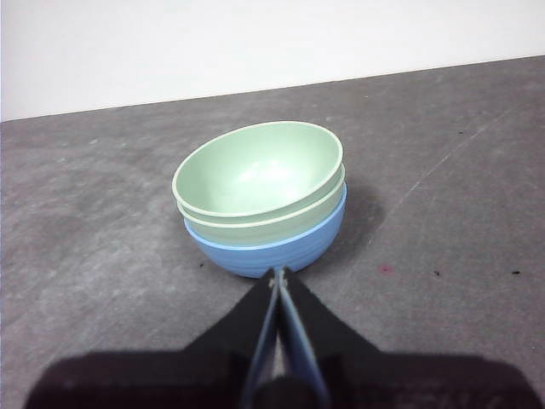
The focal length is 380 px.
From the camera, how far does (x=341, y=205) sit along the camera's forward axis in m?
0.292

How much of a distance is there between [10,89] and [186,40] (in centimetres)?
45.6

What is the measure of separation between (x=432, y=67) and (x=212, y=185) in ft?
1.715

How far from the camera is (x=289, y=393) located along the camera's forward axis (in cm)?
7.4

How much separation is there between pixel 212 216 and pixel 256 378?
7.00 inches

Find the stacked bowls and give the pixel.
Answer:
[260, 205]

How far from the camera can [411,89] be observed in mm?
613

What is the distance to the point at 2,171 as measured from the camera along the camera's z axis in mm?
639

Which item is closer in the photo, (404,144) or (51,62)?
(404,144)

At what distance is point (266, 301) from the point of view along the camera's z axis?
0.336 feet

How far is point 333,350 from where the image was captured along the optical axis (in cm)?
7.9

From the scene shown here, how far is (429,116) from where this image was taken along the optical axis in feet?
1.706

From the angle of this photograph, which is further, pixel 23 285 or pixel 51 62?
pixel 51 62

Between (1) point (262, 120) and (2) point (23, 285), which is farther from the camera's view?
(1) point (262, 120)

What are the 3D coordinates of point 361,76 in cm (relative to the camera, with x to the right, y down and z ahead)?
(15.3, -23.6, 71.5)

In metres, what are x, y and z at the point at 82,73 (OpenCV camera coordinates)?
(-0.419, -0.276, 0.821)

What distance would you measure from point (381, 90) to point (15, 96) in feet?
2.671

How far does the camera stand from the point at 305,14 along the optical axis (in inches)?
26.60
